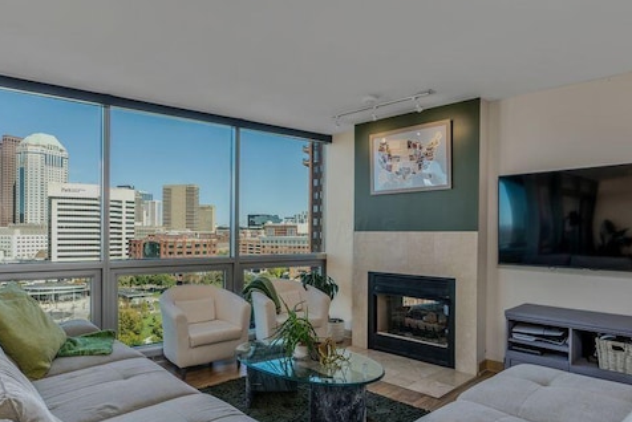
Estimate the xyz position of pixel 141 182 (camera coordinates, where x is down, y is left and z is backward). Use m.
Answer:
(-0.27, 1.69, -4.09)

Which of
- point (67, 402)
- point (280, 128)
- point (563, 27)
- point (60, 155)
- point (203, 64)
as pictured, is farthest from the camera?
point (280, 128)

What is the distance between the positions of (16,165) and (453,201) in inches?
150

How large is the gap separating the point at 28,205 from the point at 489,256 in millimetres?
4064

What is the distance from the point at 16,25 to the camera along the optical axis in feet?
8.26

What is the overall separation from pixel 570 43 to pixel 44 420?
3.28 metres

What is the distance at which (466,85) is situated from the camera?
3552 millimetres

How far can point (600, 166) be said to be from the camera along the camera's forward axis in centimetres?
323

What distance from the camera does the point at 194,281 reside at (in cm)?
434

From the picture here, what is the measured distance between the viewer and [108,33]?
2.62 m

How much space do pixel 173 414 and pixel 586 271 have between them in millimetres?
3203

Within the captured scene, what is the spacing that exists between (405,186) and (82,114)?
313 centimetres

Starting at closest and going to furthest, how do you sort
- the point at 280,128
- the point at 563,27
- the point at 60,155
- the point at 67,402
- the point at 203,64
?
the point at 67,402, the point at 563,27, the point at 203,64, the point at 60,155, the point at 280,128

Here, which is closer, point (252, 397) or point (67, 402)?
point (67, 402)

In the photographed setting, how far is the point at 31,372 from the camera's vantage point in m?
2.31

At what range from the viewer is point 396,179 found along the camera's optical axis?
177 inches

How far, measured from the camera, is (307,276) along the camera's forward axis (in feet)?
15.4

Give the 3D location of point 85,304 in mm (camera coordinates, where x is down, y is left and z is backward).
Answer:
(837, 2050, -3716)

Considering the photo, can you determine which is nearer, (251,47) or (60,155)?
(251,47)

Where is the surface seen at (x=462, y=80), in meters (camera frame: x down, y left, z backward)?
(-1.04, -1.17, -3.43)

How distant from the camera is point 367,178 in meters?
4.80

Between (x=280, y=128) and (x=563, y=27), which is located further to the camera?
(x=280, y=128)

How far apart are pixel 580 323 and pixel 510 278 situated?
33.6 inches
